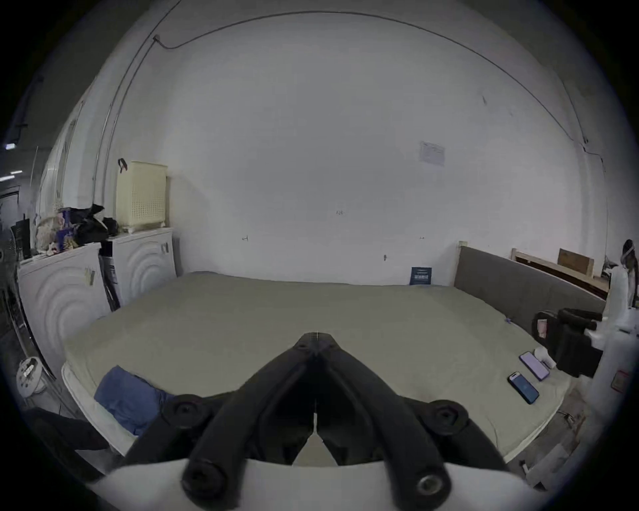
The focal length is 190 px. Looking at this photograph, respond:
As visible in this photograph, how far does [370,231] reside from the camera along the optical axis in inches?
47.91

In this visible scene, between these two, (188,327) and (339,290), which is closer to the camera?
(188,327)

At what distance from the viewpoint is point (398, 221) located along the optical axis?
1199mm

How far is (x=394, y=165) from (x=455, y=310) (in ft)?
3.214

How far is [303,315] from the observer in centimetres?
79.8

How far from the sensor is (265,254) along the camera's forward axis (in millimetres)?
1265

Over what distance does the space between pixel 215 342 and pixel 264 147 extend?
1193 millimetres

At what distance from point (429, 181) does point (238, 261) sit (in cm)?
149.0

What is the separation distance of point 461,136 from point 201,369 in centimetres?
205.2

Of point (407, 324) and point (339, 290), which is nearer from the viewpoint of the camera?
point (407, 324)

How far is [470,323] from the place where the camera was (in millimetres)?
661

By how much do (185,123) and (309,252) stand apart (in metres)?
1.543

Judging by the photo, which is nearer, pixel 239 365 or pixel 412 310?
pixel 239 365

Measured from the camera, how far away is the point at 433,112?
1005 millimetres

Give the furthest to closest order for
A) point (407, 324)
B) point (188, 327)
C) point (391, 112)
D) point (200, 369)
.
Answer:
1. point (391, 112)
2. point (407, 324)
3. point (188, 327)
4. point (200, 369)

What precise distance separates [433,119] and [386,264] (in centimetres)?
120.9

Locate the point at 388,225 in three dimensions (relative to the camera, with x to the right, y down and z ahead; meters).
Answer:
(0.464, -0.205, 1.207)

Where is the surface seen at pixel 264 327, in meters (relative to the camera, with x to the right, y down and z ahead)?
(-0.217, 0.278, 0.686)

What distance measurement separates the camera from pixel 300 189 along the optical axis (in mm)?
1177

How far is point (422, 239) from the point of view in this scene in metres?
1.216

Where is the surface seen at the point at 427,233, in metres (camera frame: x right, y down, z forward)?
(0.766, -0.163, 1.205)

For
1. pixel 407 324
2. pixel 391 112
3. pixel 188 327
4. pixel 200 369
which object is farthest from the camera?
pixel 391 112

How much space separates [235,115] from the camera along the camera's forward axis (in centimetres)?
106.9
